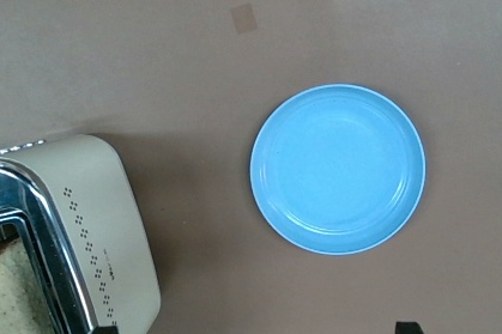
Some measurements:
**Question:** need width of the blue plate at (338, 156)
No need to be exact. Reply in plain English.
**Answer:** About 20 cm, judging by the image.

